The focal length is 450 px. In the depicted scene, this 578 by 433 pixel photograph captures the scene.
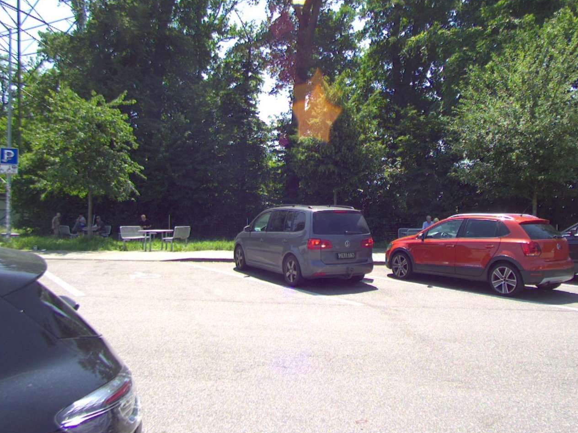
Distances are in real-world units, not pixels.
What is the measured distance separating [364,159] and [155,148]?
1408cm

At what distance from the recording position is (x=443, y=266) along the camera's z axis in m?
9.46

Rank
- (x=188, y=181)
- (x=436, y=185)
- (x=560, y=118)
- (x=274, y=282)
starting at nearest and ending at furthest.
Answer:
(x=274, y=282) < (x=560, y=118) < (x=436, y=185) < (x=188, y=181)

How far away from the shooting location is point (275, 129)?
86.9 feet

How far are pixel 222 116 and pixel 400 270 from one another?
61.7 feet

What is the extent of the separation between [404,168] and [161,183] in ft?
46.9

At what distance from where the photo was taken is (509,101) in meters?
17.9

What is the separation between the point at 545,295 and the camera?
8.27 metres

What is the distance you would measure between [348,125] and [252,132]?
44.5 feet

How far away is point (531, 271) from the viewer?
795 centimetres

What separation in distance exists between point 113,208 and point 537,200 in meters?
24.7

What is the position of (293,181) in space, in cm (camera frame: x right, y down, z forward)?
(29, -207, 2749)

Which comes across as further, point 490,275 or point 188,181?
point 188,181

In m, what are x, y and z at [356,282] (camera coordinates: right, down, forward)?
(1.42, 1.34, 9.56)

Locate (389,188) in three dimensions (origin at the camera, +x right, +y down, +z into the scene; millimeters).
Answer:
(5525, -1482, 25058)

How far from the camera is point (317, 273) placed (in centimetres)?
869

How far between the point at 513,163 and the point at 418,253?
10.7 meters

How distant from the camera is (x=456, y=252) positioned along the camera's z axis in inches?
362

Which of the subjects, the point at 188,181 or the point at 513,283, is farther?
the point at 188,181

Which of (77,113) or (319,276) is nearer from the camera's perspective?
(319,276)

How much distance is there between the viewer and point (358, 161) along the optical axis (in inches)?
716

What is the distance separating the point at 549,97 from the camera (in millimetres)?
16565

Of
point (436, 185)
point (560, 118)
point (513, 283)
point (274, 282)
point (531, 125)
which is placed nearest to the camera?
point (513, 283)
